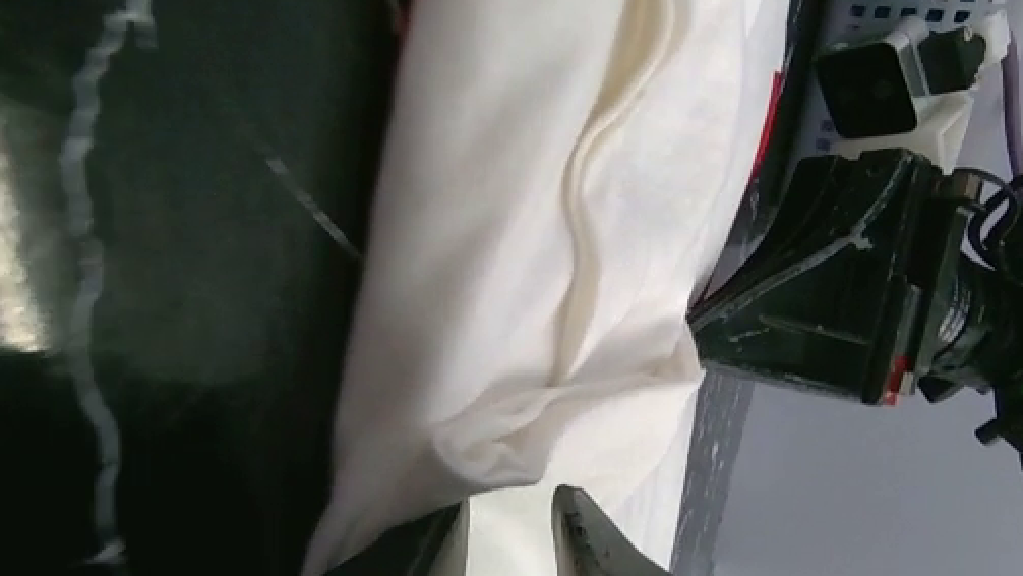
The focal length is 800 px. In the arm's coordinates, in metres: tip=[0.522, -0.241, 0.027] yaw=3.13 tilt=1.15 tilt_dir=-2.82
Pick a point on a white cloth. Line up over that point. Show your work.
White cloth: at (596, 43)
Spot straight below the gripper: (482, 493)
Gap right in the image ≈ 0.026 m
Gap up in the image ≈ 0.076 m
Image right, in the arm's axes = (cos(yaw), sin(yaw)) = (cos(3.13), sin(3.13)) = (-1.000, 0.012)
Image up, in the arm's axes = (-sin(yaw), cos(yaw)) = (-0.012, -1.000)
Move = gap right × image right + gap up × image up = 0.026 × (-1.000, 0.012) + 0.076 × (-0.012, -1.000) = (-0.027, -0.076) m
Target = tip + move = (0.522, -0.241) + (-0.027, -0.076) = (0.495, -0.317) m
Length of the move = √((-0.027)² + (-0.076)²) = 0.081 m
Lined up before moving (within 0.02 m)? 0.081 ≥ 0.02, so no
